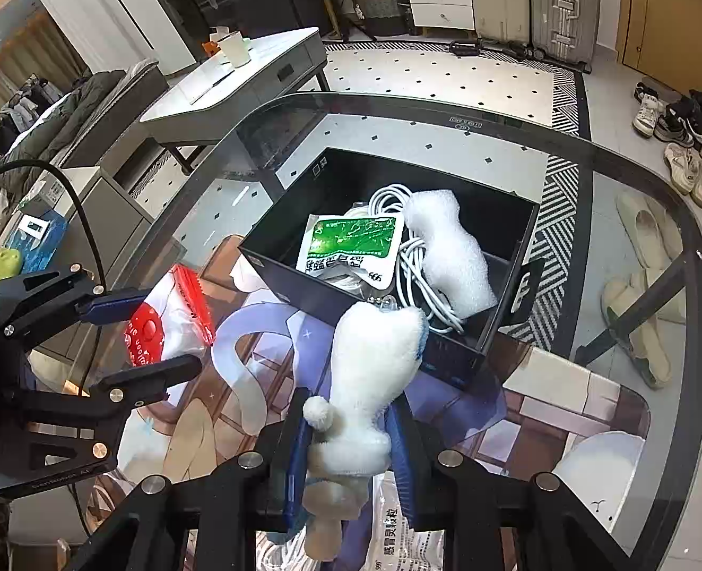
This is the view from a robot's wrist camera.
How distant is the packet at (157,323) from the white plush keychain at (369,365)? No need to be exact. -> 5in
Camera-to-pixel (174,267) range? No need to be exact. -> 6in
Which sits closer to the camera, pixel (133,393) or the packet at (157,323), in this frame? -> pixel (133,393)
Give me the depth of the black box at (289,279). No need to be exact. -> 8in
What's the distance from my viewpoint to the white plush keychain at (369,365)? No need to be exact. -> 4in
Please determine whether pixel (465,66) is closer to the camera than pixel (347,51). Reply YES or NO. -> YES
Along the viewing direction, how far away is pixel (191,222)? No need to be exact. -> 17in
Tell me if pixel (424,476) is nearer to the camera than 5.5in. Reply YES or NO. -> YES
